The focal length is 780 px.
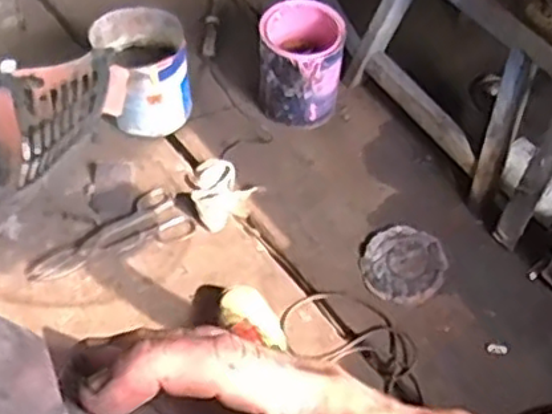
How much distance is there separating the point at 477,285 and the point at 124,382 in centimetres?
118.5

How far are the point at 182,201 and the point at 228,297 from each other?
0.214 m

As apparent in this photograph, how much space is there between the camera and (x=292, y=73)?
1.409m

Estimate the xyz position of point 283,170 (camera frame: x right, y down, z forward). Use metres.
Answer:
(0.014, -0.069, 1.470)

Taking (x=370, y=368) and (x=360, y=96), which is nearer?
(x=370, y=368)

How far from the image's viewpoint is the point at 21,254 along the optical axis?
133.2 centimetres

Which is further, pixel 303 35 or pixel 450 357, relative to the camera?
pixel 303 35

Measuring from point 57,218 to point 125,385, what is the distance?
117.5 cm

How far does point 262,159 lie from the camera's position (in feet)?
4.862

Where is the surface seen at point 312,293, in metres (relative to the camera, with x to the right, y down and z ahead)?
(0.063, 0.149, 1.332)

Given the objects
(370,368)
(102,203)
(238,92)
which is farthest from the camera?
(238,92)

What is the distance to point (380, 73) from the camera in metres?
1.487

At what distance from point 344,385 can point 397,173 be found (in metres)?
1.196

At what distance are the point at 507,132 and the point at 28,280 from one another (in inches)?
32.91

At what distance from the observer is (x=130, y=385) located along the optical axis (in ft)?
0.825

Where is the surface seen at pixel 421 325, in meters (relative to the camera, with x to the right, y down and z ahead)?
(0.243, 0.199, 1.290)

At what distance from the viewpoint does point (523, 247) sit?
1370mm

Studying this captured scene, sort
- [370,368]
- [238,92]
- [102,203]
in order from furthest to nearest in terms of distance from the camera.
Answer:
[238,92] → [102,203] → [370,368]

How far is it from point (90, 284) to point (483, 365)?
2.203ft

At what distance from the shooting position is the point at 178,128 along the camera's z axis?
1497 mm

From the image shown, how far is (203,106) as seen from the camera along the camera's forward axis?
151.9 centimetres

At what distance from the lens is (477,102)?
4.508ft

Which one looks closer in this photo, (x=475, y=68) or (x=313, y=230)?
(x=313, y=230)
